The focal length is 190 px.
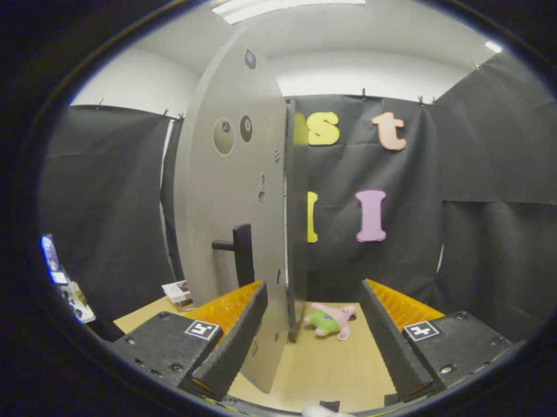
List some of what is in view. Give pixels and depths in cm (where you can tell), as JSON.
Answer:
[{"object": "small printed box", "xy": [178, 294], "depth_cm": 74.2}, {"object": "dark handle", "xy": [239, 250]}, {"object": "grey shoe cabinet door", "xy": [227, 191]}, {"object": "wooden table", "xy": [331, 370]}]

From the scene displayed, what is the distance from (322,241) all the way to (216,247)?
0.865 metres

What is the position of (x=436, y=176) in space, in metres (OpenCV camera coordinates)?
(0.875, -0.228, 0.792)

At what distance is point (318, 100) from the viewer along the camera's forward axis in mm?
1003

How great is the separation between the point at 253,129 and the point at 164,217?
1.265 meters

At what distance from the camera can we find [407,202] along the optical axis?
0.859 meters

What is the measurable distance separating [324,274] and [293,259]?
602 mm

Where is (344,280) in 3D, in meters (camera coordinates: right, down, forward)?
(0.368, 0.479, 0.981)

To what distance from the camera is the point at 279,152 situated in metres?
0.464

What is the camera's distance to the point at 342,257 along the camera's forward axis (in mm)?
979

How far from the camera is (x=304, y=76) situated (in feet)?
3.446

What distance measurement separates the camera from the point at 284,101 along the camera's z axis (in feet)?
1.533

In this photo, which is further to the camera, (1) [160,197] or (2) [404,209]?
(1) [160,197]

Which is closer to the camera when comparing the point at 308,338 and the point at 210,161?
the point at 210,161

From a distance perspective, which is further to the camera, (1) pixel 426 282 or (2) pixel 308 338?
(1) pixel 426 282

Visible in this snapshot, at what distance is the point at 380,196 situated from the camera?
90.6 cm

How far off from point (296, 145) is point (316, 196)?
53.0 cm

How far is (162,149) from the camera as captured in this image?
1227mm
